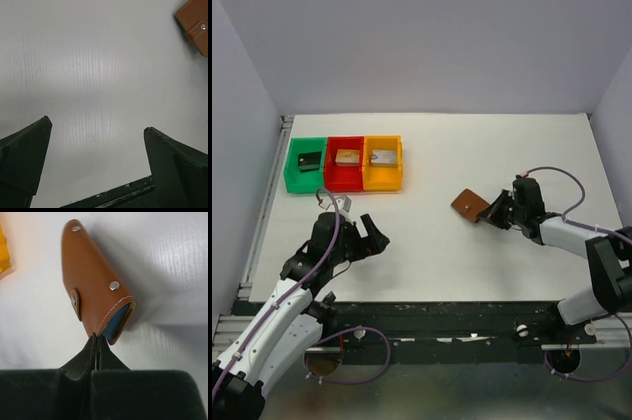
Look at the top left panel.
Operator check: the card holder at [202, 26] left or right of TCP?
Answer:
right
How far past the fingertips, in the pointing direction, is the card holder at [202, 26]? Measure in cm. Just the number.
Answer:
24.7
